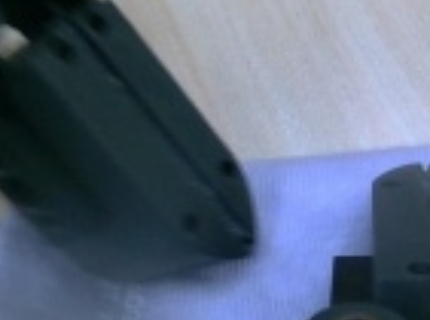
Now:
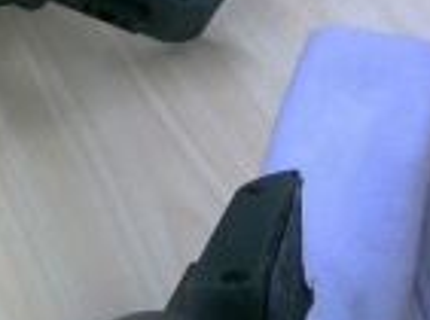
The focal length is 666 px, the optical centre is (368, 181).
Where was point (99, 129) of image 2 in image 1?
hidden
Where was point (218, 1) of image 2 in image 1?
moved
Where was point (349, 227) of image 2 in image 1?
out of view
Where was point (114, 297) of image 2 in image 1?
out of view
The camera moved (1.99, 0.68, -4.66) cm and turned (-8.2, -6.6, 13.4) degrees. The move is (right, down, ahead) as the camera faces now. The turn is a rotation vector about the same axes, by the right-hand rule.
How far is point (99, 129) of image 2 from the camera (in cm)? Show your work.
Match in image 1: hidden, so can't triangulate
Depth by eye ~ 20.2 cm
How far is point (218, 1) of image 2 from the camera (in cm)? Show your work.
Match in image 1: it moved, so can't triangulate
Depth by eye ~ 18.2 cm
